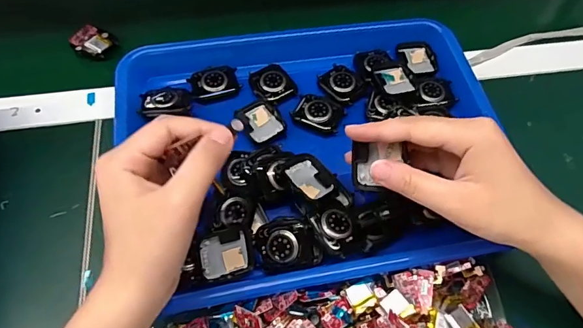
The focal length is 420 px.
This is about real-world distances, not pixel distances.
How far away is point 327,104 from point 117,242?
0.223 metres

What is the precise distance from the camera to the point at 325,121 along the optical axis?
386mm

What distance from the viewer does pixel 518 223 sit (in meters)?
0.248

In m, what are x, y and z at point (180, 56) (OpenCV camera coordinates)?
(-0.108, -0.104, 0.412)

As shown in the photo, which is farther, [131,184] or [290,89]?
[290,89]

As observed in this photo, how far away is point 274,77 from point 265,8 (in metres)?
0.956

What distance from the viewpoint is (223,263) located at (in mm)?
318

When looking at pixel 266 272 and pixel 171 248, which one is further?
pixel 266 272

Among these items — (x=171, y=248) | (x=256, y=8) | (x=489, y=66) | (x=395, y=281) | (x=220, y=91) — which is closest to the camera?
(x=171, y=248)

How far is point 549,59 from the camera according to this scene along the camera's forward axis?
0.510 metres

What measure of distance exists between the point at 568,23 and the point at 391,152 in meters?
0.903

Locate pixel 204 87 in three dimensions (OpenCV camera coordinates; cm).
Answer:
(-8.1, -7.2, 39.7)

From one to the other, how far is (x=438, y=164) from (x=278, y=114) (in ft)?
0.493

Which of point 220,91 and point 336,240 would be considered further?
point 220,91

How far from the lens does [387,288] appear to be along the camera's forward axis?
306 mm

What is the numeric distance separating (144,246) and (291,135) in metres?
0.186

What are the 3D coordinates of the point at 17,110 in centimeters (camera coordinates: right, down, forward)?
(-26.7, -5.2, 41.6)

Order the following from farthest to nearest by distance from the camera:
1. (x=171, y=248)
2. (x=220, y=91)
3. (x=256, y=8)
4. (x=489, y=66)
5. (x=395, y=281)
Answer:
1. (x=256, y=8)
2. (x=489, y=66)
3. (x=220, y=91)
4. (x=395, y=281)
5. (x=171, y=248)

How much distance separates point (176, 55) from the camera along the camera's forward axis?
0.410 meters

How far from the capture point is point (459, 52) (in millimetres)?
409

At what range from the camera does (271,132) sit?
379 millimetres

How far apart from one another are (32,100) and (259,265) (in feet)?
0.961

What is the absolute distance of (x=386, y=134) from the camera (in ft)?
0.886
